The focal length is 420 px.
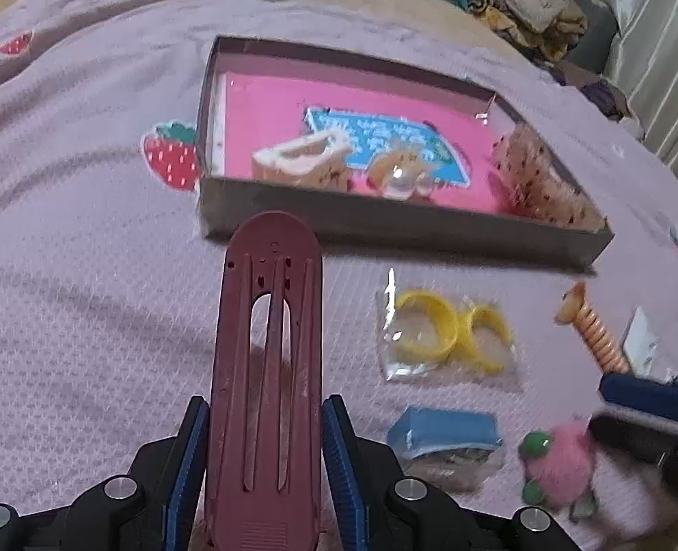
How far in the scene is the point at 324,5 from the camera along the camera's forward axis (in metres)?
0.58

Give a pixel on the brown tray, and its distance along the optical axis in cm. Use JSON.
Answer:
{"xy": [373, 223], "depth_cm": 22.8}

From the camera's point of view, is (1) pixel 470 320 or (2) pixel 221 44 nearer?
(1) pixel 470 320

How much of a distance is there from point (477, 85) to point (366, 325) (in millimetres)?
346

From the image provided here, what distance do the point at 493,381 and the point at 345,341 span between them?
8.3cm

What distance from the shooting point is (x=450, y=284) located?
241mm

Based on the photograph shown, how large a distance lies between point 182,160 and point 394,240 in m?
0.14

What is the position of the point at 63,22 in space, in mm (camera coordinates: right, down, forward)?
(-289, -299, 336)

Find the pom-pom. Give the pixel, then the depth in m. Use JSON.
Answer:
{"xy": [561, 467], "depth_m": 0.158}

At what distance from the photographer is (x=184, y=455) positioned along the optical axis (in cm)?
8.4

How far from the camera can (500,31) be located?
149.9 cm

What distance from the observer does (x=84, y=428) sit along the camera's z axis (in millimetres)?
131

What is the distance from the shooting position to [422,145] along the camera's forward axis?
13.28 inches

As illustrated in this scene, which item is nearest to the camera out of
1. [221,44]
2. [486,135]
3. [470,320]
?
[470,320]

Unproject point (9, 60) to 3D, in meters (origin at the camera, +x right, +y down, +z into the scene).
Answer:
(-0.292, -0.214, 0.266)

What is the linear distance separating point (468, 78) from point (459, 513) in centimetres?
57.7

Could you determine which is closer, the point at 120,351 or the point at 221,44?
the point at 120,351

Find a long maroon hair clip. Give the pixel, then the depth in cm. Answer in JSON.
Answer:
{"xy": [266, 380], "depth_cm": 11.4}

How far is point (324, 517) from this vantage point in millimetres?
143

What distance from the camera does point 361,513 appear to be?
0.07m
